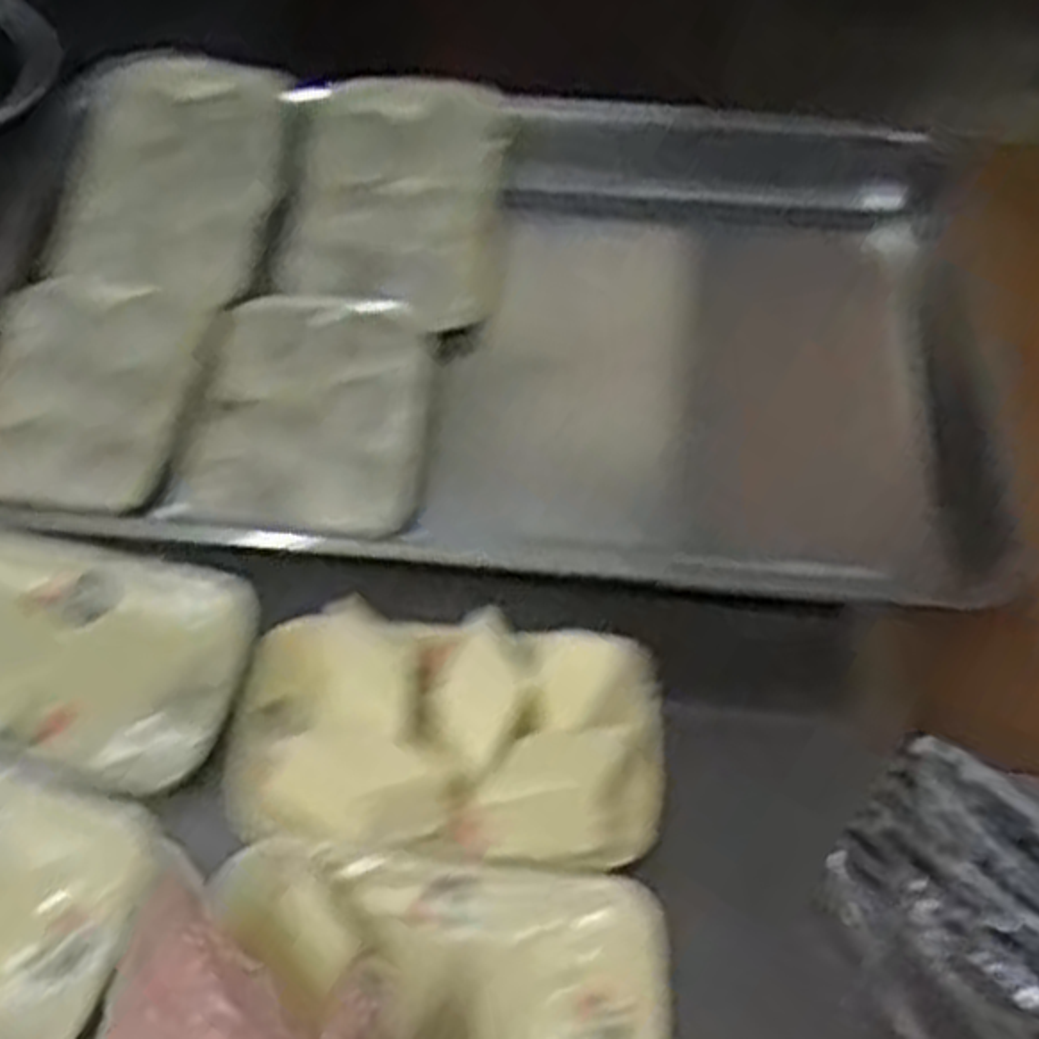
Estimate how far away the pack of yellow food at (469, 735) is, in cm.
64.9
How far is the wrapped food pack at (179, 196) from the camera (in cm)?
92.1
